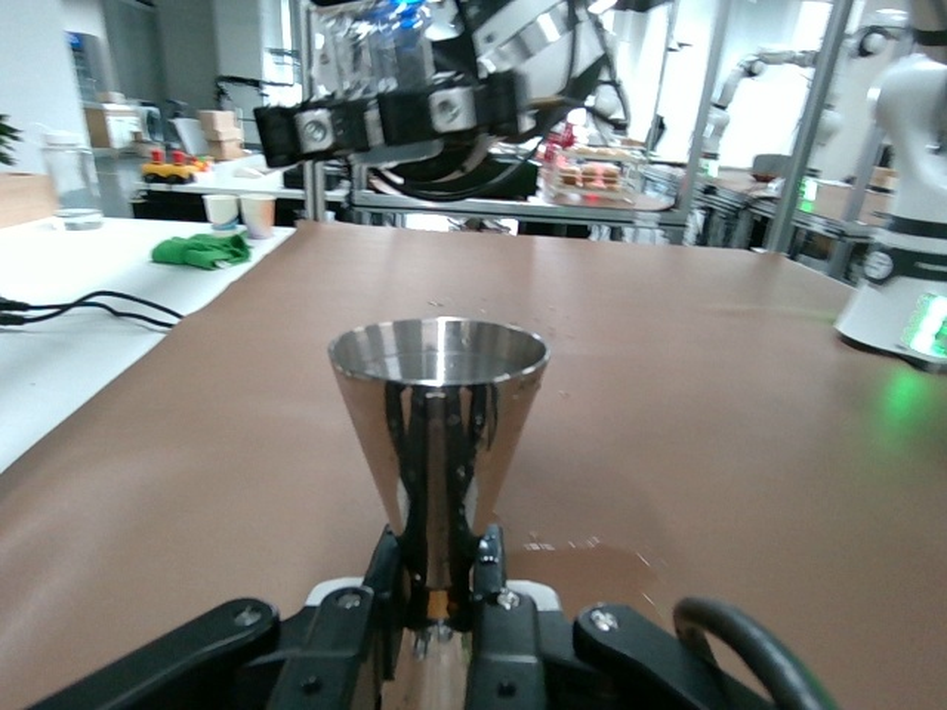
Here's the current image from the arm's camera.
Input: how long the bottle seen at 70,166 in real life
(A) 0.14 meters (B) 0.09 meters (C) 0.20 meters (D) 0.06 meters
Output: C
Input: ok so the jigger and the cup seen at 258,207, which one is further away from the camera in this shot
(A) the cup (B) the jigger
Output: A
Input: Tell me the distance from the viewpoint to the bottle seen at 70,166.
(A) 0.66 meters (B) 1.23 meters (C) 2.28 meters (D) 0.36 meters
Output: B
